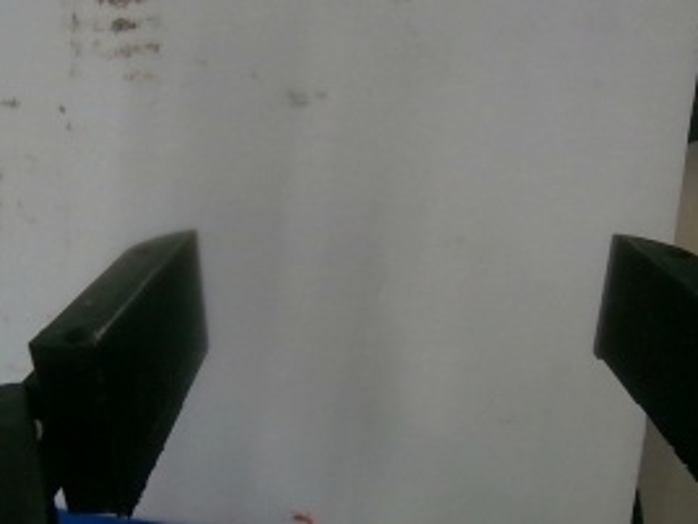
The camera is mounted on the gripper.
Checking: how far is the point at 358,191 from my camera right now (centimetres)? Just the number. 23.9
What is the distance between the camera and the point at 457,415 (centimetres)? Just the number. 24.8
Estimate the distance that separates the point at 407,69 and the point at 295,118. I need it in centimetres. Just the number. 5.1
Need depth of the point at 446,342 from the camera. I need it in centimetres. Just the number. 24.5
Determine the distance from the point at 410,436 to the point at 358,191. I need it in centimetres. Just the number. 10.9
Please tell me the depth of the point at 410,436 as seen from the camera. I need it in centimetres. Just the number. 25.0
